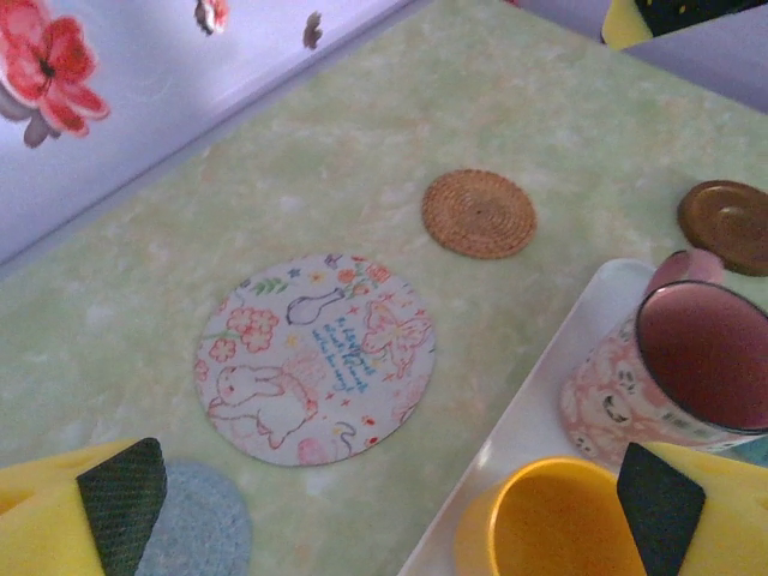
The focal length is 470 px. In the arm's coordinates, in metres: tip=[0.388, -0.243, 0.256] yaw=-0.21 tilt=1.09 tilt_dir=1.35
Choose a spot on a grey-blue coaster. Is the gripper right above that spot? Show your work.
Grey-blue coaster: pixel (198, 528)
Spot straight below the gripper: (378, 543)
Gap right in the picture ≈ -0.112 m
Gap up in the picture ≈ 0.005 m
Picture right, in the arm's axes = (cos(yaw), sin(yaw)) = (cos(-0.21), sin(-0.21)) = (0.978, -0.208)
Picture up, in the arm's axes = (-sin(yaw), cos(yaw)) = (0.208, 0.978)
Move = gap right * picture right + gap up * picture up = -0.112 * (0.978, -0.208) + 0.005 * (0.208, 0.978) = (-0.108, 0.028) m
New position = tip + move = (0.388, -0.243) + (-0.108, 0.028) = (0.280, -0.215) m
Distance to move = sqrt((-0.108)^2 + 0.028^2) = 0.112 m
Lined up (within 0.02 m)? 0.112 >= 0.02, so no
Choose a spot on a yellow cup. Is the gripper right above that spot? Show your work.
Yellow cup: pixel (564, 522)
Spot straight below the gripper: (378, 543)
Gap right in the picture ≈ 0.114 m
Gap up in the picture ≈ 0.012 m
Picture right, in the arm's axes = (cos(yaw), sin(yaw)) = (cos(-0.21), sin(-0.21)) = (0.978, -0.208)
Picture up, in the arm's axes = (-sin(yaw), cos(yaw)) = (0.208, 0.978)
Move = gap right * picture right + gap up * picture up = 0.114 * (0.978, -0.208) + 0.012 * (0.208, 0.978) = (0.114, -0.012) m
New position = tip + move = (0.388, -0.243) + (0.114, -0.012) = (0.502, -0.255) m
Distance to move = sqrt(0.114^2 + (-0.012)^2) = 0.115 m
Lined up (within 0.02 m)? 0.115 >= 0.02, so no
